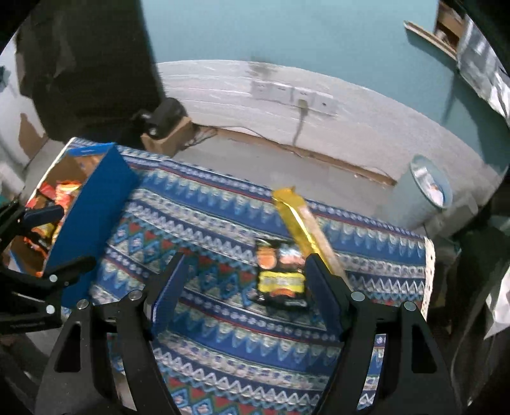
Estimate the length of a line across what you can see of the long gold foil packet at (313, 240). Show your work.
Real span ≈ 4.2 cm
Endpoints: (299, 248), (324, 234)
Span in pixels = √((324 - 299)² + (248 - 234)²) = 29 px
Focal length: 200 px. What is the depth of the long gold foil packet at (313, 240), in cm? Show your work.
Depth = focal length · real span / span in pixels = 200 · 4.2 / 29 = 29.0 cm
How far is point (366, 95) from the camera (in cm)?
52.8
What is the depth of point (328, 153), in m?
0.833
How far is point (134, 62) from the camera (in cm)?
59.5
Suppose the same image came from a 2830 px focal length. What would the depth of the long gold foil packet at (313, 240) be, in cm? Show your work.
Depth = focal length · real span / span in pixels = 2830 · 4.2 / 29 = 409.9 cm
